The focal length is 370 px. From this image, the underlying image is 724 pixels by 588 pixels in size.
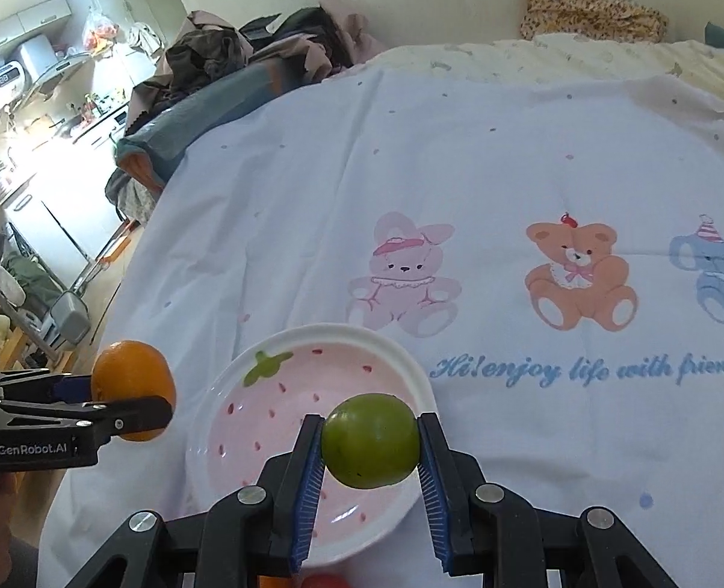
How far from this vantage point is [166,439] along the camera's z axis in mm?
280

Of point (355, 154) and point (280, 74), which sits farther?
point (280, 74)

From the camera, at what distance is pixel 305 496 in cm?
7.5

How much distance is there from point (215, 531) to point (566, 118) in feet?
2.096

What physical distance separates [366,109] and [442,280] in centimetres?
40.9

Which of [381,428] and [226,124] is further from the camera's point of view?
[226,124]

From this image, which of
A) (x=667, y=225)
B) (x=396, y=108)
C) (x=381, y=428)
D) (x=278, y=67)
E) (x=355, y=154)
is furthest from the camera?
(x=278, y=67)

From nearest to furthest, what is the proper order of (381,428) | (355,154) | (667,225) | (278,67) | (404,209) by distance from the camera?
(381,428)
(667,225)
(404,209)
(355,154)
(278,67)

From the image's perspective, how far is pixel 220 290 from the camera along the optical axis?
40.5 cm

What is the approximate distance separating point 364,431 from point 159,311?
40.1cm

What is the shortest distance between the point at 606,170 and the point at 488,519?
1.489ft

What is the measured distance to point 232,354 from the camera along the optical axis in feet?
1.124

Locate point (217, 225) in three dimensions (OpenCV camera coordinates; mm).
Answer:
(-196, -96, 475)

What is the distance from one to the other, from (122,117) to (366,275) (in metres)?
2.881

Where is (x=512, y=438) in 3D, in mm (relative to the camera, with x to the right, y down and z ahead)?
(100, 94, 218)

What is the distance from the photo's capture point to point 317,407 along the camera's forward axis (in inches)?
11.46

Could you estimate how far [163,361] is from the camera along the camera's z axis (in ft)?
0.653

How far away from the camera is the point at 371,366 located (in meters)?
0.294

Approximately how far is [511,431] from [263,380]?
0.682ft

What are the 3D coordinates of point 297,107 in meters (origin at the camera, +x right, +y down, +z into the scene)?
(-0.128, -0.369, 0.658)

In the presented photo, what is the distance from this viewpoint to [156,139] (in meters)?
0.451

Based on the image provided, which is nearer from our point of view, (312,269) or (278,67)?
(312,269)

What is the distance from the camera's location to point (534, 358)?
251mm
